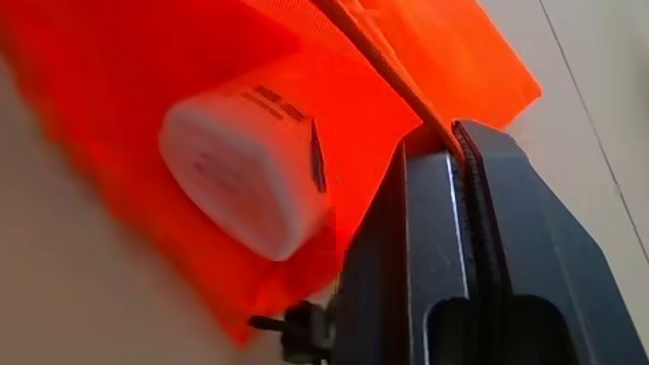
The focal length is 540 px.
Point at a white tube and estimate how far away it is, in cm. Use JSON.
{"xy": [246, 167], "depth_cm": 11.9}
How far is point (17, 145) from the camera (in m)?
0.118
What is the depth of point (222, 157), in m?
0.121
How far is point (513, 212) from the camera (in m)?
0.066
